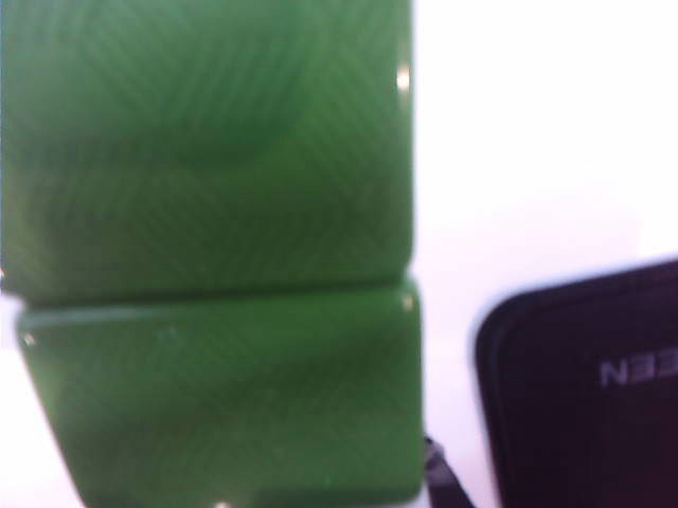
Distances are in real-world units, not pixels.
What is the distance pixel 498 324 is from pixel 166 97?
0.078 meters

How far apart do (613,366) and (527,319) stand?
0.075 feet

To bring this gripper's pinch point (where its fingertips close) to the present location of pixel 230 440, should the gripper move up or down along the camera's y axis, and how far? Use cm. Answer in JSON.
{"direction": "up", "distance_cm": 1.7}

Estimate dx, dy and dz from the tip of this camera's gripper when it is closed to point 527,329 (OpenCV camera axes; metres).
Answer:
(0.045, -0.023, 0.001)

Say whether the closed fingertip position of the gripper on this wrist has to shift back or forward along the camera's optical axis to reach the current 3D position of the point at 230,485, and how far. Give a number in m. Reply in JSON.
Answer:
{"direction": "back", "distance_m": 0.036}

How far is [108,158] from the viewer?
0.042 m

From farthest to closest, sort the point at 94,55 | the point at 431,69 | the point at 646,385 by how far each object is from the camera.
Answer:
the point at 646,385 → the point at 431,69 → the point at 94,55

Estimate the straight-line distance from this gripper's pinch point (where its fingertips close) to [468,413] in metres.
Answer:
0.040

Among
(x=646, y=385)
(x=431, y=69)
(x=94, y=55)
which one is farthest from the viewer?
(x=646, y=385)

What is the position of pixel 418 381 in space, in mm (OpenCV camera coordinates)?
(8, 14, 55)

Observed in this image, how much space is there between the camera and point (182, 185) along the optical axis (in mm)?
43

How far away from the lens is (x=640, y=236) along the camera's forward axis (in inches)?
3.66

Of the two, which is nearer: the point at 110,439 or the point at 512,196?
the point at 110,439

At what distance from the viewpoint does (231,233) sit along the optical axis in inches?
1.78

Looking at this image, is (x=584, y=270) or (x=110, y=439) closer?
(x=110, y=439)

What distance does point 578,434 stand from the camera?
0.352 ft

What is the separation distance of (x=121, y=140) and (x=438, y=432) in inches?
3.79

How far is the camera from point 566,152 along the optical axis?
8.6cm

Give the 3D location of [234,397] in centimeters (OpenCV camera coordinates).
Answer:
(-1.2, 1.6, 5.3)

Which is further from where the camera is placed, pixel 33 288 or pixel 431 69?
pixel 431 69

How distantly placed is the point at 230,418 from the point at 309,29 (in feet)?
0.134

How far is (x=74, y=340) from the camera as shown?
0.049m

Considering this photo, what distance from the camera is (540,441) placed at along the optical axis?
0.354 ft

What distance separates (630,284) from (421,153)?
4.8 cm

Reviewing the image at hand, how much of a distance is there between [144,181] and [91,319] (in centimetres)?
1.6

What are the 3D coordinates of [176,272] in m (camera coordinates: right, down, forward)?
(-0.017, 0.002, 0.047)

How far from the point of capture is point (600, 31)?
7.9cm
